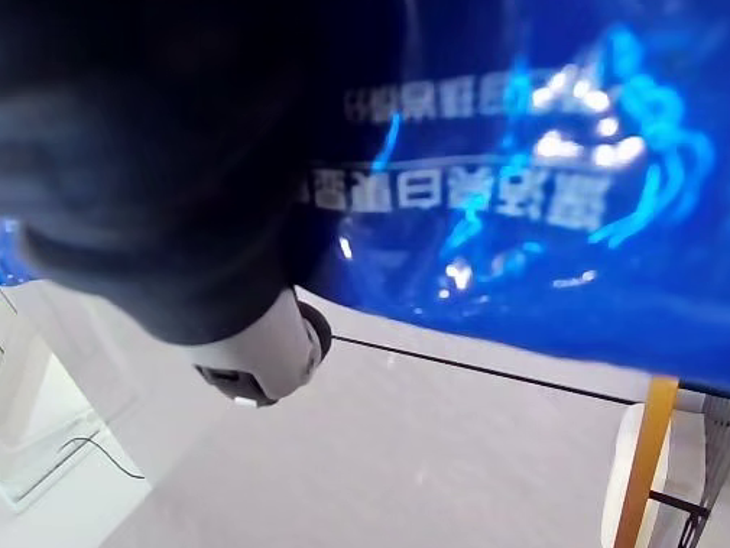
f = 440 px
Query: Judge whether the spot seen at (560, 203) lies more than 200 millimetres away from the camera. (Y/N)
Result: N
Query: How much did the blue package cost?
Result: I can't tell its price from the photo.
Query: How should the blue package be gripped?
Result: Gently, without squeezing or puncturing it.
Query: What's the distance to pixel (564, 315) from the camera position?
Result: Pixel (564, 315) is at a depth of 108 millimetres.
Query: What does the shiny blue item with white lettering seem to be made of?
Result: It seems to be made of glossy plastic.
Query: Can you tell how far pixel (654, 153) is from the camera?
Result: The depth of pixel (654, 153) is 91 millimetres.
